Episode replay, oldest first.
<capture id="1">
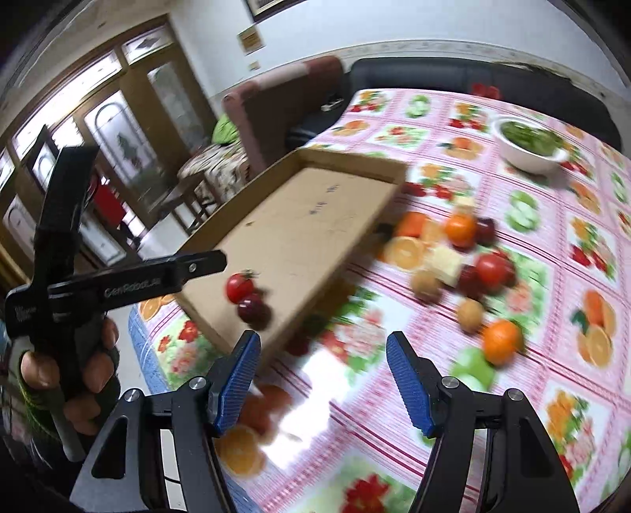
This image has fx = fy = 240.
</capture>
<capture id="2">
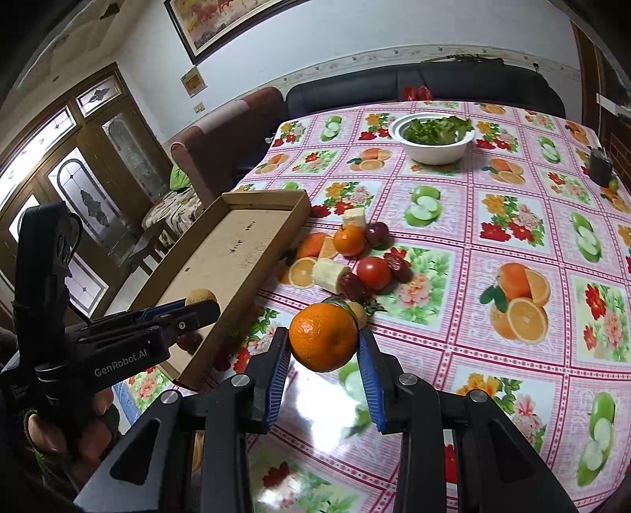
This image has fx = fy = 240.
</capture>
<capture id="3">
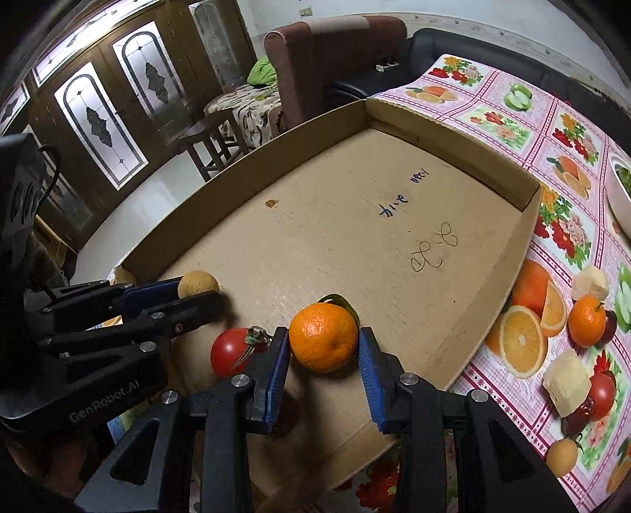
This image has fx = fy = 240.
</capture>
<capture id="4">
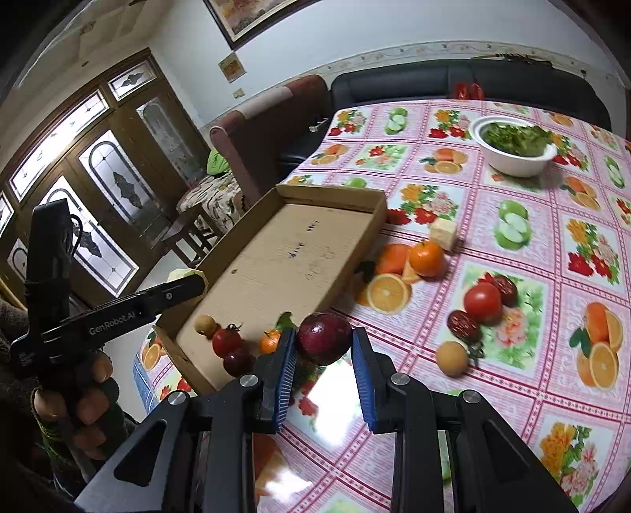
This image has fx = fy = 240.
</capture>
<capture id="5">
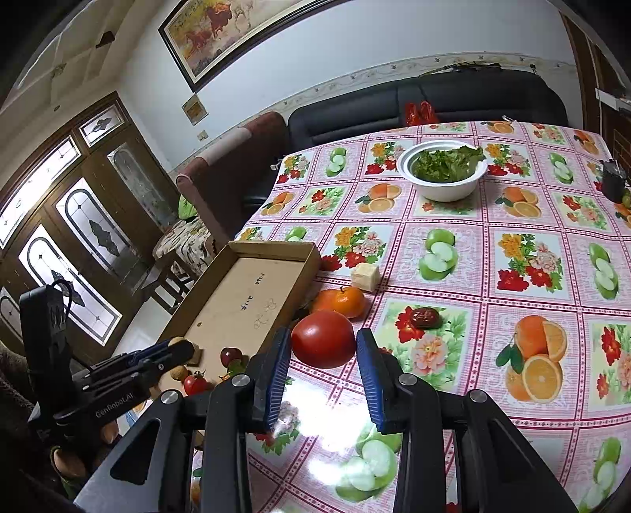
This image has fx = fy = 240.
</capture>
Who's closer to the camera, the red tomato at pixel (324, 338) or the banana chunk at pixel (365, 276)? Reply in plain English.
Of the red tomato at pixel (324, 338) and the banana chunk at pixel (365, 276), nearest the camera position is the red tomato.
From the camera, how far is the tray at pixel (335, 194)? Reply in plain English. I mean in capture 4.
The range from the camera to the tray at pixel (335, 194) is 33.4 cm.
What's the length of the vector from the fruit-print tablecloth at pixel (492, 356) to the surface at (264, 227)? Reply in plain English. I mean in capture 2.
Going straight from the fruit-print tablecloth at pixel (492, 356) to the surface at (264, 227) covers 34.7 cm.
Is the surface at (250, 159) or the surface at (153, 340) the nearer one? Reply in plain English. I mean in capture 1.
Of the surface at (153, 340) and the surface at (250, 159), the one nearer the lens is the surface at (153, 340).
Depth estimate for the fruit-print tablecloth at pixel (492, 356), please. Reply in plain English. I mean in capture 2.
The fruit-print tablecloth at pixel (492, 356) has a depth from the camera of 15.8 cm.
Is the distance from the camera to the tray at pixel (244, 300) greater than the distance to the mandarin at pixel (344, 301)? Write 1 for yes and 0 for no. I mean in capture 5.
1
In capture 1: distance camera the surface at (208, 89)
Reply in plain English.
The range from the camera to the surface at (208, 89) is 226.8 cm.
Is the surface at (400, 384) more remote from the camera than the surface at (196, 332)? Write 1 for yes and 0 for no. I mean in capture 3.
0
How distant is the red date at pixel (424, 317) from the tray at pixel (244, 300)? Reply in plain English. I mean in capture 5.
As the crow flies, the tray at pixel (244, 300) to the red date at pixel (424, 317) is 26.4 cm.
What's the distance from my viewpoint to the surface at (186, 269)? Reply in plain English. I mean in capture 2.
In camera coordinates, the surface at (186, 269) has a depth of 37.4 cm.
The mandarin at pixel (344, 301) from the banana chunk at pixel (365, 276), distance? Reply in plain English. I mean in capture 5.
The distance separating the mandarin at pixel (344, 301) and the banana chunk at pixel (365, 276) is roughly 3.9 cm.
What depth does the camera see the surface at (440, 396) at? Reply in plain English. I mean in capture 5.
The estimated depth of the surface at (440, 396) from the camera is 7.2 cm.
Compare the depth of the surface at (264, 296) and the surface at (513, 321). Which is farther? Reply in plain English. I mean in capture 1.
Comparing the surface at (264, 296) with the surface at (513, 321), the object at greater depth is the surface at (264, 296).
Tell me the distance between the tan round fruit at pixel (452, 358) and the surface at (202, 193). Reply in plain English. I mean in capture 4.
The surface at (202, 193) lies at a distance from the tan round fruit at pixel (452, 358) of about 244.1 cm.
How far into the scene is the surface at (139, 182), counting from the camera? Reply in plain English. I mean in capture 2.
Measured from the camera, the surface at (139, 182) is 233.7 cm away.
